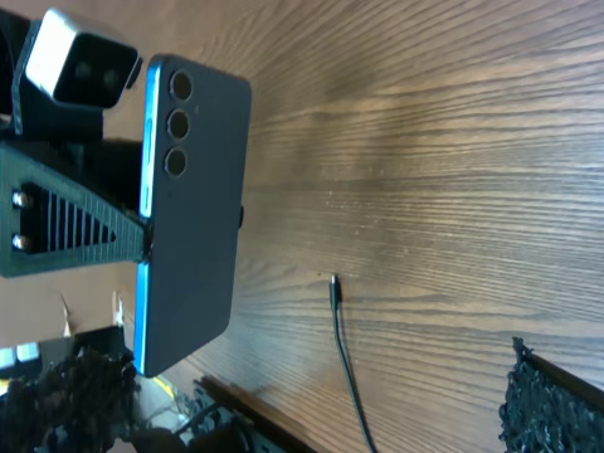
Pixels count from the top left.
Distance of the point at <279, 44> from the lens? Answer in centimeters. Close to 42.7 centimeters.
Tell me: the point at <521, 253> or the point at <422, 395>, which is nearer the camera? The point at <521, 253> is closer.
Is the point at <383, 169> nearer than 52 centimeters to the camera or not? True or false? True
is the camera less than 19 centimeters away from the point at <297, 141>
True or false? False
What is the direct line distance between the point at <388, 391> and the point at <137, 167>? Answer in centimeters. They're about 27.5 centimeters apart.
Range to the point at <388, 391>? Answer in centimeters. Looks like 35.8 centimeters.
Estimate the distance that separates the point at <279, 44> and the point at <297, 141>. Answer in centimeters. Around 10.5 centimeters.
